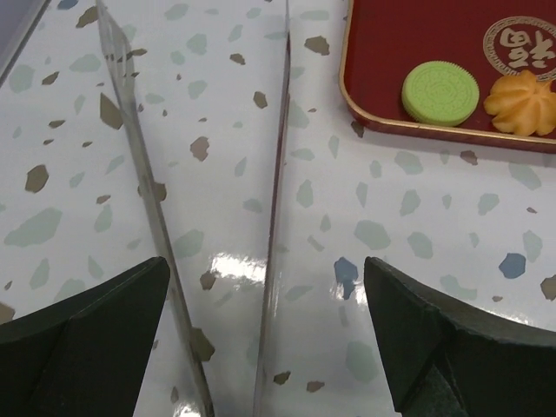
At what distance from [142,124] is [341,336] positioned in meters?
0.177

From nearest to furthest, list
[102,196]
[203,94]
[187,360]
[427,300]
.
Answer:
[427,300]
[187,360]
[102,196]
[203,94]

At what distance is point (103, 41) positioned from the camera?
0.244m

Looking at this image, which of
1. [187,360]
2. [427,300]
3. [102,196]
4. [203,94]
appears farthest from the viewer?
[203,94]

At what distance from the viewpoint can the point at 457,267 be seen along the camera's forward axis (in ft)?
0.587

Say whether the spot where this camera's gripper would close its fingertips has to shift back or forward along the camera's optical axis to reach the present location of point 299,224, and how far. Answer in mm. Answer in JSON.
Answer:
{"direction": "forward", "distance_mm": 43}

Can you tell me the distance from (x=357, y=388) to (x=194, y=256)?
0.353 ft

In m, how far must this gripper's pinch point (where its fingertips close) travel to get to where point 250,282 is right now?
0.038

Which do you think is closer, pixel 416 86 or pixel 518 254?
pixel 518 254

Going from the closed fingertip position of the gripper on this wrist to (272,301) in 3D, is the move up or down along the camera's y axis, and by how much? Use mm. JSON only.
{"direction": "down", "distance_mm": 23}

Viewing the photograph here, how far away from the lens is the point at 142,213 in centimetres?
19.8

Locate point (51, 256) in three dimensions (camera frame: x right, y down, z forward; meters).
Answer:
(-0.133, 0.026, 0.192)

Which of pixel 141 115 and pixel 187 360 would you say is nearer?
pixel 187 360

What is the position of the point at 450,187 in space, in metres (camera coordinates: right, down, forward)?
(0.096, -0.014, 0.194)

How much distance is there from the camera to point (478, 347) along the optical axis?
65 millimetres

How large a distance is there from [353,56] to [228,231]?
0.468ft

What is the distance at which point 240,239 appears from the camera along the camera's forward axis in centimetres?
19.0

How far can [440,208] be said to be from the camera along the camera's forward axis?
190 mm

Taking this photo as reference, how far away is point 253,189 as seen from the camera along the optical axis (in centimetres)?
19.9

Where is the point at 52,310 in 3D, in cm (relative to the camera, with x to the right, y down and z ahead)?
(-6.2, 2.7, 9.0)

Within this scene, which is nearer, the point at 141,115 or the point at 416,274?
the point at 416,274

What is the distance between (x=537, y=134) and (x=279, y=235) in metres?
0.165

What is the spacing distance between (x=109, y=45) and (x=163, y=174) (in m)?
0.117

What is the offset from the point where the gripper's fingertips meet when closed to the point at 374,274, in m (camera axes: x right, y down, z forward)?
(0.045, 0.001, -0.013)

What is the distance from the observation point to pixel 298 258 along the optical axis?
185 mm

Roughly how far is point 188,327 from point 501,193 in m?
0.188

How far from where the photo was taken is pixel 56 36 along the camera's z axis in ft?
0.817
